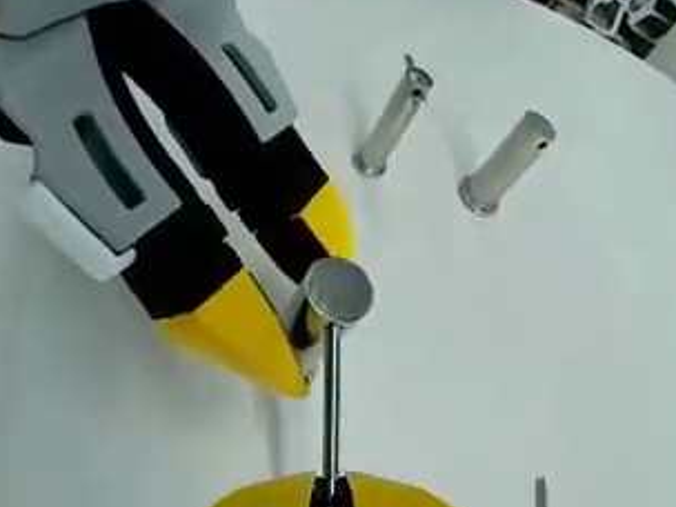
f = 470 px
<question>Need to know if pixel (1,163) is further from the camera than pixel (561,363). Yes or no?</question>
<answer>no</answer>
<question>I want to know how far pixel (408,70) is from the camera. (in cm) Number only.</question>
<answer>19.8</answer>
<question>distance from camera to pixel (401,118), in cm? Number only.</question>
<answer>21.2</answer>
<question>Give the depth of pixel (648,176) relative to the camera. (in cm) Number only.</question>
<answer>38.4</answer>
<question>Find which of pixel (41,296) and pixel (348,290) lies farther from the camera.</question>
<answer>pixel (41,296)</answer>
